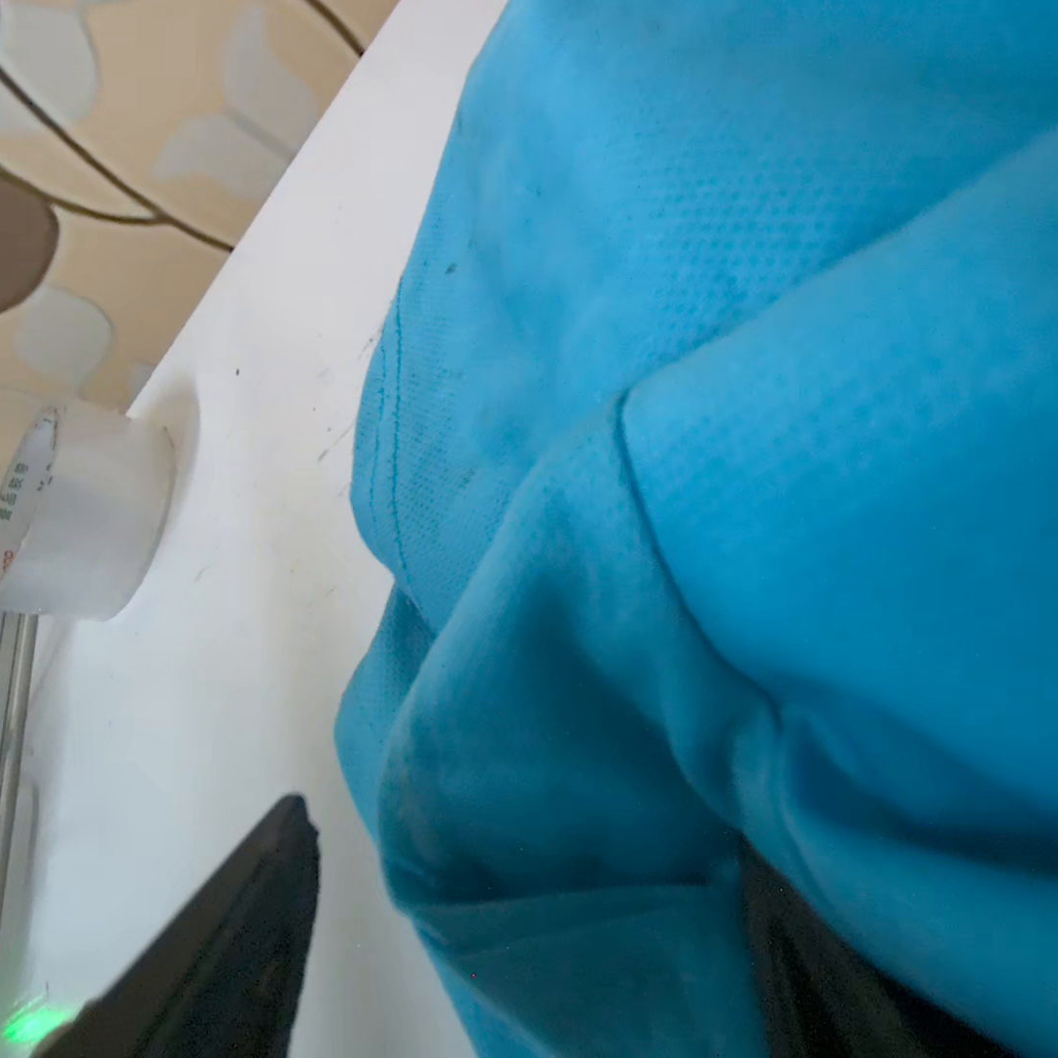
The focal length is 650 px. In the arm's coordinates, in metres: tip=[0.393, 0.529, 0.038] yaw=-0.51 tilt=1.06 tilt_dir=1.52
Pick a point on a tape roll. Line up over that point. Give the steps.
Tape roll: pixel (70, 517)
Spot straight below the gripper: (635, 821)
Offset right in the picture ≈ -0.236 m
Offset up in the picture ≈ 0.097 m
Picture right, in the arm's axes = (cos(yaw), sin(yaw)) = (cos(-0.51), sin(-0.51)) = (0.873, -0.488)
Picture up, in the arm's axes = (-sin(yaw), cos(yaw)) = (0.488, 0.873)
Move = offset right × picture right + offset up × picture up = -0.236 × (0.873, -0.488) + 0.097 × (0.488, 0.873) = (-0.159, 0.200) m
Target = tip + move = (0.393, 0.529) + (-0.159, 0.200) = (0.234, 0.729) m
Length of the move = √((-0.159)² + 0.200²) = 0.256 m
Lined up before the move (within 0.02 m)? 0.256 ≥ 0.02, so no
